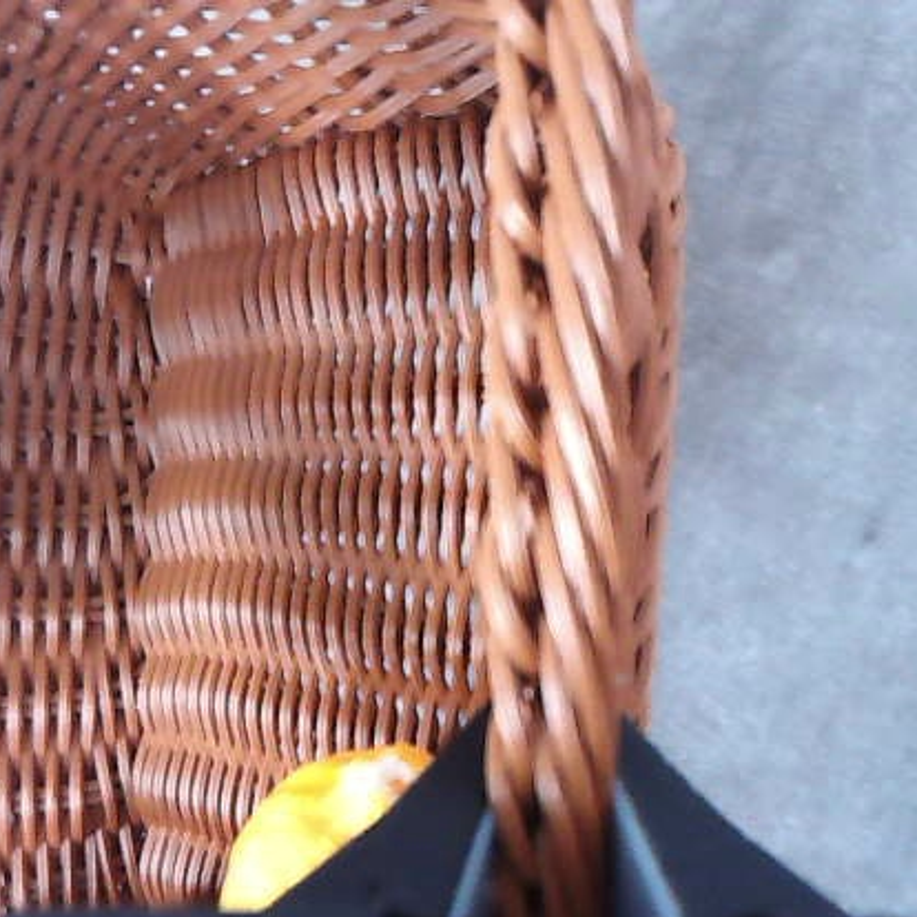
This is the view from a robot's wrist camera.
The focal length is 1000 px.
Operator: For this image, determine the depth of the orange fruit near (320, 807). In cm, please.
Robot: 17.6 centimetres.
